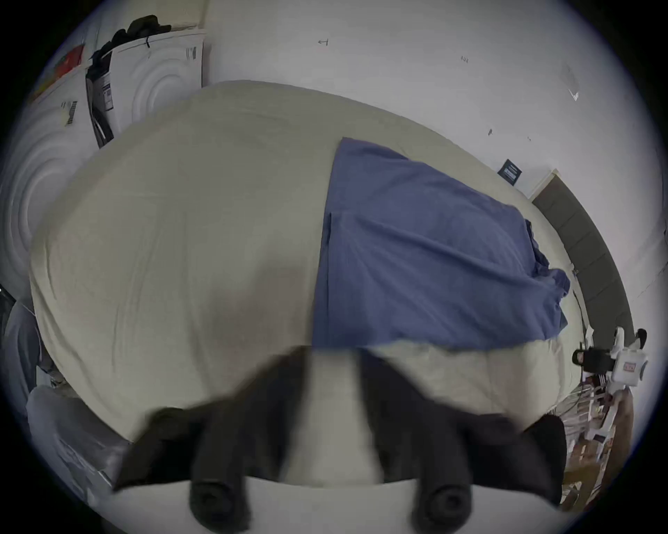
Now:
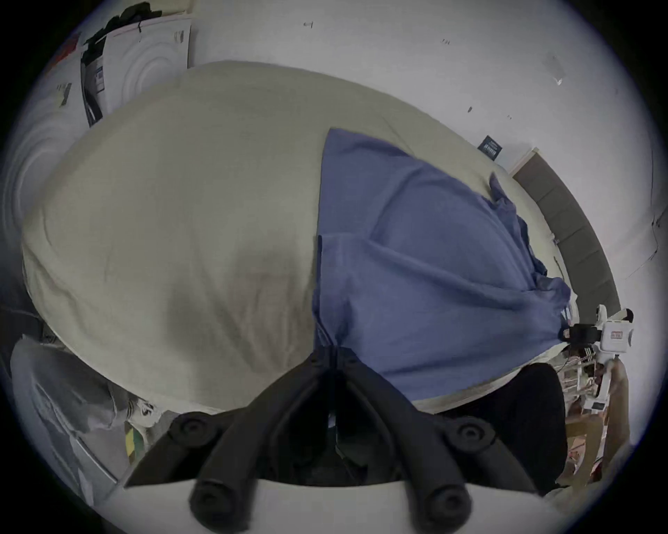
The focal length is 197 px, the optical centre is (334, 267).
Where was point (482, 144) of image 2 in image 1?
[502, 168]
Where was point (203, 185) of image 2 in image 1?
[204, 274]
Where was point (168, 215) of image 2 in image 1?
[169, 312]
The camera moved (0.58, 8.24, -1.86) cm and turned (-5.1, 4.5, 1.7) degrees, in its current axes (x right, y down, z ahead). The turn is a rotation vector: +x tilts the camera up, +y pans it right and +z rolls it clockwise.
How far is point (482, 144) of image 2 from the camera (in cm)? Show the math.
In image 1: (502, 168)
Lens distortion: too large to triangulate
Estimated depth ≈ 87.9 cm
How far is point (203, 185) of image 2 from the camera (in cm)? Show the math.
In image 1: (204, 274)
Lens distortion: too large to triangulate
Estimated depth ≈ 16.5 cm
